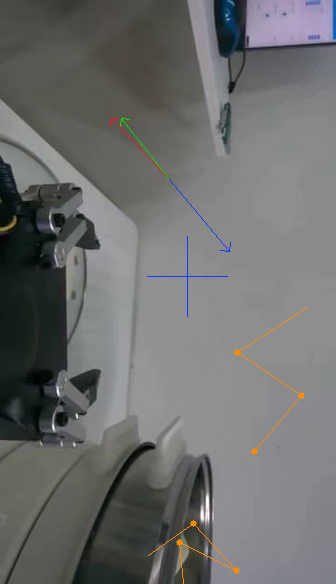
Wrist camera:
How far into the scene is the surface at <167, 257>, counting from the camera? 70.7 cm
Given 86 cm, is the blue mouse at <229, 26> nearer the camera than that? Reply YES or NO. YES
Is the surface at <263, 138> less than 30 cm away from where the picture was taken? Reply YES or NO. NO
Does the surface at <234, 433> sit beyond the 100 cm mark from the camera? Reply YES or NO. NO
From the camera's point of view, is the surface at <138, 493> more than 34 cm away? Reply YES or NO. NO
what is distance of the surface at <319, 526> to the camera 54.4 cm
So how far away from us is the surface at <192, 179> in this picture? 71.6 cm
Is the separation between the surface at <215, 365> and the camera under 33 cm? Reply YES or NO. NO
